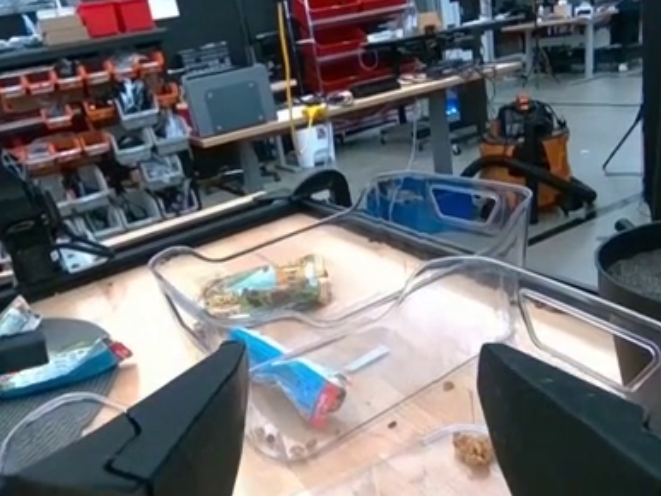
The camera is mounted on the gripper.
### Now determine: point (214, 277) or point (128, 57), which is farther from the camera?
Point (128, 57)

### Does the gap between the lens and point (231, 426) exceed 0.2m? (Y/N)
N

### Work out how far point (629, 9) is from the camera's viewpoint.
5.34m

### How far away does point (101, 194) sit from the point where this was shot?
2.12m

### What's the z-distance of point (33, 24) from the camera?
2.00m

